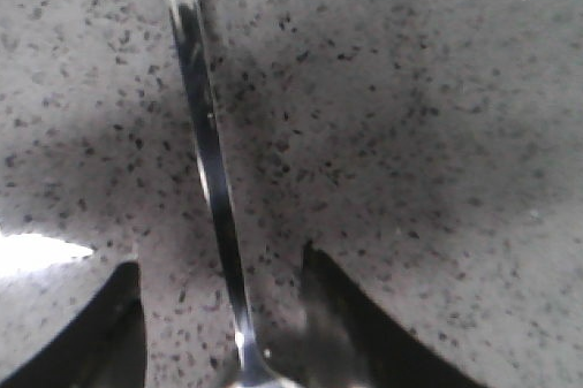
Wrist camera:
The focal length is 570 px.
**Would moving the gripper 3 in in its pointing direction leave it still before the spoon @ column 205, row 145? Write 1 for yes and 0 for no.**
0

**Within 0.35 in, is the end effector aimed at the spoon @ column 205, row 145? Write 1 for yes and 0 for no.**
0

